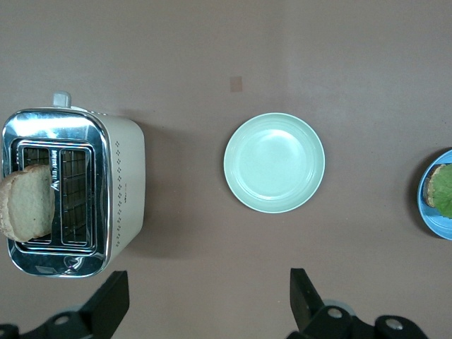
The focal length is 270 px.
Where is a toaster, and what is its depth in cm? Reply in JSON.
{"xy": [92, 151], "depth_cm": 37.7}
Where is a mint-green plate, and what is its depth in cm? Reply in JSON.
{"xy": [273, 155], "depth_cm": 55.1}
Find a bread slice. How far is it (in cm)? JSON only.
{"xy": [27, 194], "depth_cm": 37.0}
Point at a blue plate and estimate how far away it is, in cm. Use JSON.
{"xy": [440, 224], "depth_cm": 56.2}
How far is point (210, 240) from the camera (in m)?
0.582
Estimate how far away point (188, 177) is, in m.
0.565
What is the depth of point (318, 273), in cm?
59.1
